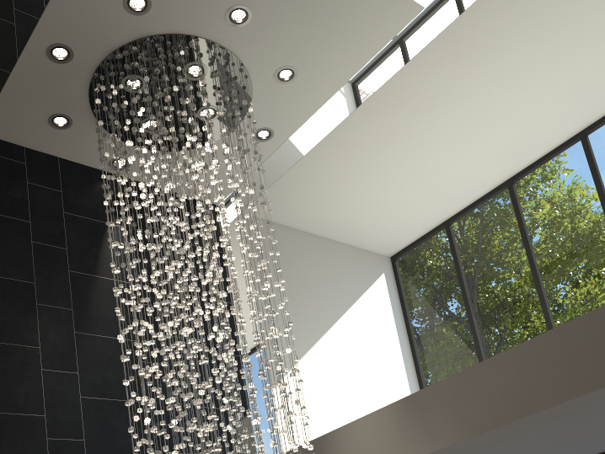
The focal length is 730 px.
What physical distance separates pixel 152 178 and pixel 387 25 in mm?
2220

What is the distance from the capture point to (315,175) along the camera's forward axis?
7613mm

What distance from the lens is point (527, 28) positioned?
6445mm

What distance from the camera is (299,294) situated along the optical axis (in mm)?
7882

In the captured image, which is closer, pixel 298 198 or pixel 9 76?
pixel 9 76

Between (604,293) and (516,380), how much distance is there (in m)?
2.63

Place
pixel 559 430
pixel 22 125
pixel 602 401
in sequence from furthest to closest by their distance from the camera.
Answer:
pixel 22 125 → pixel 559 430 → pixel 602 401

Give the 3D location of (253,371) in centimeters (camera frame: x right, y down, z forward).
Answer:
(-47, 135, 688)

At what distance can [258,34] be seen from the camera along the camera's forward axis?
5997 millimetres

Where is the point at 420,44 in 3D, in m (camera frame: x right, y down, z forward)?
(0.93, -1.39, 6.38)

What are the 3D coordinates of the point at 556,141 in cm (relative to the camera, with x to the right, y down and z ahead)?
(256, -82, 784)

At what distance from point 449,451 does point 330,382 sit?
7.57 feet

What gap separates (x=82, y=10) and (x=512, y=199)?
15.5 ft

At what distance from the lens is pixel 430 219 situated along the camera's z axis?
8728 mm

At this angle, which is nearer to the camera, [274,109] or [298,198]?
[274,109]

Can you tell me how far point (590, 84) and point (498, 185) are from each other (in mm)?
1507

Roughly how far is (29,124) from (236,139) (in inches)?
66.0

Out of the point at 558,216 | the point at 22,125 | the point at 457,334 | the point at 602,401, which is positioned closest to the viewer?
the point at 602,401

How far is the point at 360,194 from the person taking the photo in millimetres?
8041

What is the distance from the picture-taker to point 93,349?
5888 mm

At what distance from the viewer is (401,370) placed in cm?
840

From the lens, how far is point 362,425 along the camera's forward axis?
590 cm

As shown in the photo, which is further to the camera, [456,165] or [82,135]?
[456,165]
